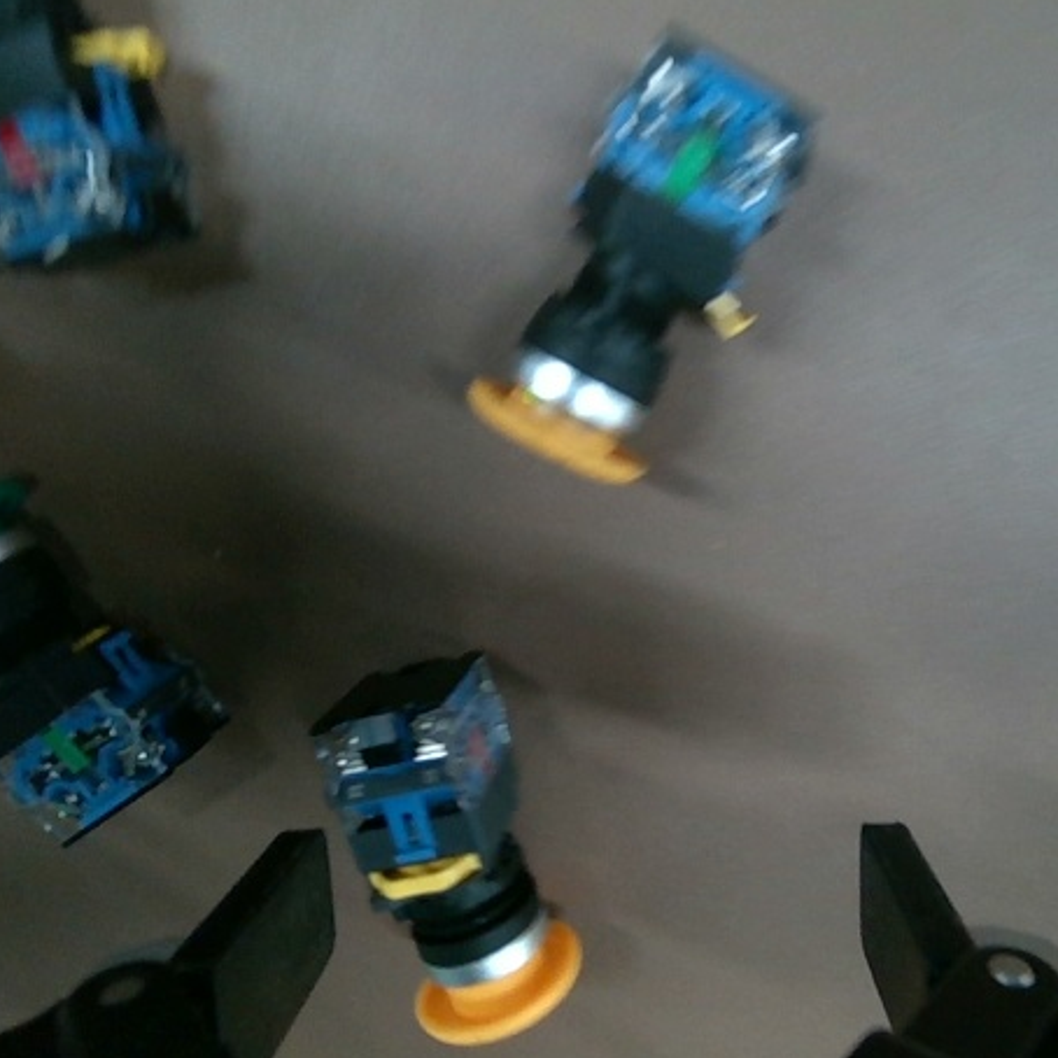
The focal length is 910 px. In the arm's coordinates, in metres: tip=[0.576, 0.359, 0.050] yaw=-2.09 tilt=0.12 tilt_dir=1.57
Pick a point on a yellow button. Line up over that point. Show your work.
Yellow button: pixel (455, 863)
Going straight down, the gripper lands at: (630, 728)
Offset right in the image ≈ -0.033 m
Offset up in the image ≈ -0.015 m
Image right, in the arm's axes = (cos(yaw), sin(yaw)) = (cos(-2.09), sin(-2.09)) = (-0.496, -0.868)
Image up, in the arm's axes = (-sin(yaw), cos(yaw)) = (0.868, -0.496)
Move = offset right × image right + offset up × image up = -0.033 × (-0.496, -0.868) + (-0.015) × (0.868, -0.496) = (0.003, 0.036) m
Goal = tip + move = (0.576, 0.359) + (0.003, 0.036) = (0.579, 0.395) m
Length of the move = √(0.003² + 0.036²) = 0.036 m
Lined up already (within 0.02 m)? 0.036 ≥ 0.02, so no
